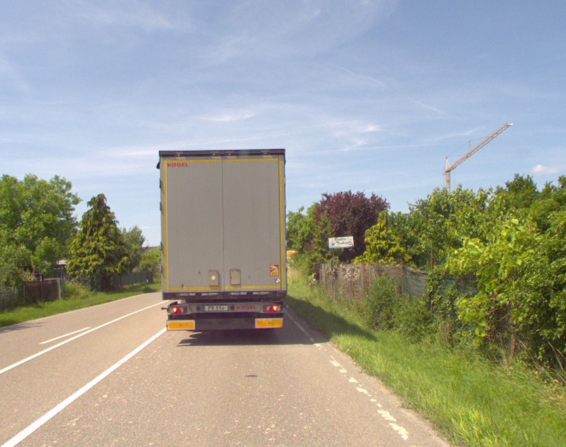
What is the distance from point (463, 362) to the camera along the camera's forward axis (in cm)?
730

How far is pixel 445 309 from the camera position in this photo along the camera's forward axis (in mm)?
9098

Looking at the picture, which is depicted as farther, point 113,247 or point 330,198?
point 330,198

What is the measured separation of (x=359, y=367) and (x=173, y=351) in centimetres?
368

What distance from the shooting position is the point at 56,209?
160ft

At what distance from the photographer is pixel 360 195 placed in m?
37.2

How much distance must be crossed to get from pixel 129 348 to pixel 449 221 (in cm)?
1221

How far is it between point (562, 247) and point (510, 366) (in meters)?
2.15

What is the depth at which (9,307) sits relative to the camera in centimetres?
2157

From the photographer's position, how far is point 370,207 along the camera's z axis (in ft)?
118

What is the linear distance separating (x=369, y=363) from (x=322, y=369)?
0.72 m

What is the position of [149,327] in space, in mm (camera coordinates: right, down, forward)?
(-3737, 2851, 12601)

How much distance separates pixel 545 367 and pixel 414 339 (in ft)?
12.0

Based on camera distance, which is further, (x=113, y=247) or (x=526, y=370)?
(x=113, y=247)

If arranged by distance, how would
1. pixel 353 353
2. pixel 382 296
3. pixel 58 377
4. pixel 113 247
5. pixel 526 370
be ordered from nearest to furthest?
pixel 526 370, pixel 58 377, pixel 353 353, pixel 382 296, pixel 113 247

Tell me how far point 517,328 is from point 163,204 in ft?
21.4

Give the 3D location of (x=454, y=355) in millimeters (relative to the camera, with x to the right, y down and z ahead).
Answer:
(2640, 2051, 7430)

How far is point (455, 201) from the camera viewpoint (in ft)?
58.4

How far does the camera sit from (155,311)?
1756 centimetres

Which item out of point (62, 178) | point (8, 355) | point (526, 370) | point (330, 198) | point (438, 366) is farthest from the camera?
point (62, 178)

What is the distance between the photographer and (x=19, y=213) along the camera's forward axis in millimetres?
46560

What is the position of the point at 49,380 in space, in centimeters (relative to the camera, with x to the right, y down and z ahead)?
(-331, 219, 620)

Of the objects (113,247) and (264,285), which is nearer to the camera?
(264,285)
